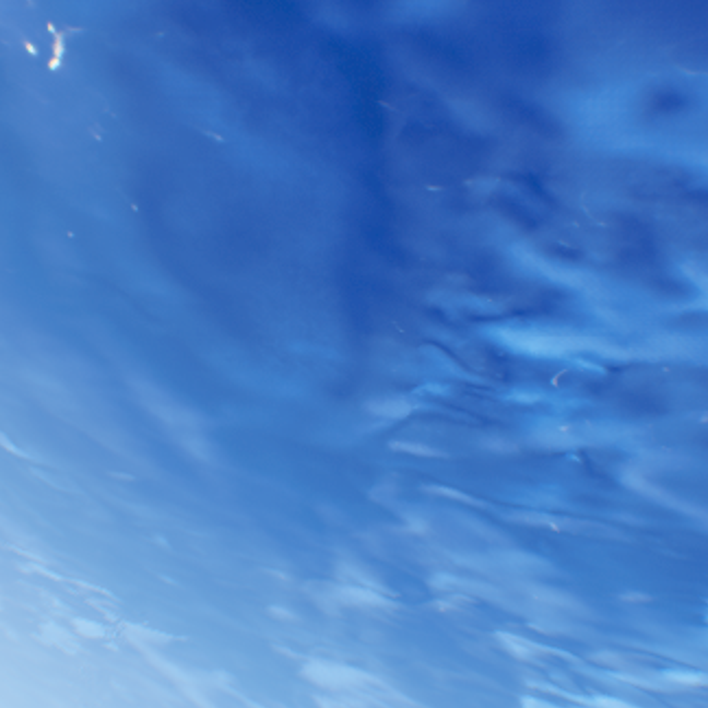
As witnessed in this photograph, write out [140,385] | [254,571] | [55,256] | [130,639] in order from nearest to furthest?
1. [55,256]
2. [140,385]
3. [254,571]
4. [130,639]

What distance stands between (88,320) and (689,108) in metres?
9.85

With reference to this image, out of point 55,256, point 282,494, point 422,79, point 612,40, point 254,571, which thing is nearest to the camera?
point 612,40

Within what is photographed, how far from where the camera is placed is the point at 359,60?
745 centimetres

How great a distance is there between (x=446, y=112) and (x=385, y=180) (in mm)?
1147

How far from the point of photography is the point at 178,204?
9.71 metres

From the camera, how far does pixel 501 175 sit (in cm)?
786

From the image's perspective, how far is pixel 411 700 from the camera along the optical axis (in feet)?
62.6

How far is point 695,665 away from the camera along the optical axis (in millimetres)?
13233

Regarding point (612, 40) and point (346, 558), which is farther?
point (346, 558)

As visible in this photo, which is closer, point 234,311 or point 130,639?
point 234,311

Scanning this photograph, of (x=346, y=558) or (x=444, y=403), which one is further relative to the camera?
(x=346, y=558)

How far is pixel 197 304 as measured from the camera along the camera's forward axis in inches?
435

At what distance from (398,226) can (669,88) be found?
129 inches

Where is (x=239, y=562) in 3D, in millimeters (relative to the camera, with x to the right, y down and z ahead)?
(-2854, 5075, 17027)

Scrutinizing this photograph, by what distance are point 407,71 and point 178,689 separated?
1020 inches

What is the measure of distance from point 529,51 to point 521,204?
1.71 metres

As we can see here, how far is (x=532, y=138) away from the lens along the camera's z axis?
746 centimetres

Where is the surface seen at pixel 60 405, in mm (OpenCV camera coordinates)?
(-6417, 1104, 14802)

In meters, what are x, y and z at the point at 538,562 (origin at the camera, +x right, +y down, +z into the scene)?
(3.22, 3.68, 12.71)

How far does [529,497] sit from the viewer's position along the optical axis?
454 inches

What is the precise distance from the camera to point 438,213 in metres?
8.45

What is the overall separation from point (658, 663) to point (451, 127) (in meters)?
11.2
